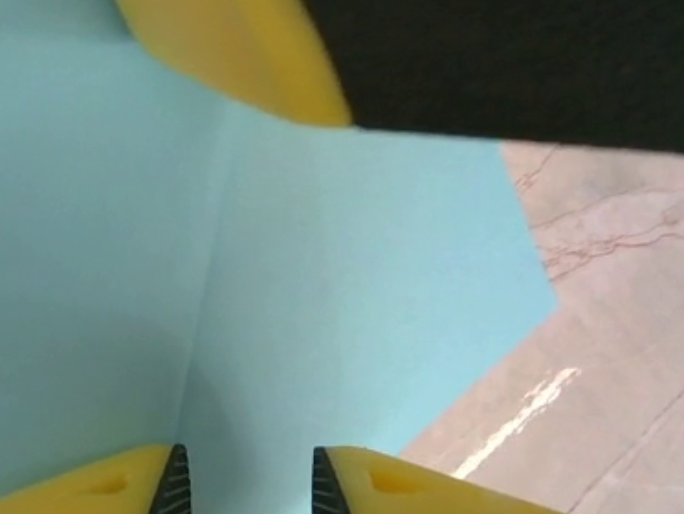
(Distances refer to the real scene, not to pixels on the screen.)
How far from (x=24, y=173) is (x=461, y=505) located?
59 mm

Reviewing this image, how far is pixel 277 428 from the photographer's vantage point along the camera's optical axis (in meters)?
0.104

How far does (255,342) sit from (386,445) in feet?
0.098

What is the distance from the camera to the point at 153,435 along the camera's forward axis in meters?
0.093

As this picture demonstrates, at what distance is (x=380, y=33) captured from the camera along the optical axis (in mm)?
49

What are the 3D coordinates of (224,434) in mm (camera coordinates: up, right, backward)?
(-24, -16, -99)

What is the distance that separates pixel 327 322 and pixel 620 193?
0.213ft

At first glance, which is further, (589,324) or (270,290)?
(589,324)

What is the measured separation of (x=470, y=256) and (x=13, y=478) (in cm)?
7.4

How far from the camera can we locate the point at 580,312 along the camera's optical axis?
136mm

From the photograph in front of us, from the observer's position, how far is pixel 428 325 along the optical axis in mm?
116

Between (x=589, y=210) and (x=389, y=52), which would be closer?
(x=389, y=52)

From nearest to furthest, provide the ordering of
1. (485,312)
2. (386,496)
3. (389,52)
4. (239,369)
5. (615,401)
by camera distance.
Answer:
(389,52) < (386,496) < (239,369) < (485,312) < (615,401)

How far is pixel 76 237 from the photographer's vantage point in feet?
0.272

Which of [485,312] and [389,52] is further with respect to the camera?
[485,312]

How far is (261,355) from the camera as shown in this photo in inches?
3.94

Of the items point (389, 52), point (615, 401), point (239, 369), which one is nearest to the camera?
point (389, 52)

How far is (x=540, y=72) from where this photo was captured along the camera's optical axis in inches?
1.81

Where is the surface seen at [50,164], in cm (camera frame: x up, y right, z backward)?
(1.1, -3.4, -8.0)

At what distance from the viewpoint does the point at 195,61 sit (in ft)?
0.218

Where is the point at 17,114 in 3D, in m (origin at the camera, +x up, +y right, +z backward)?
(0.016, -0.037, -0.077)

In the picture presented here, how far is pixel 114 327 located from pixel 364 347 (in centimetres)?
3.9
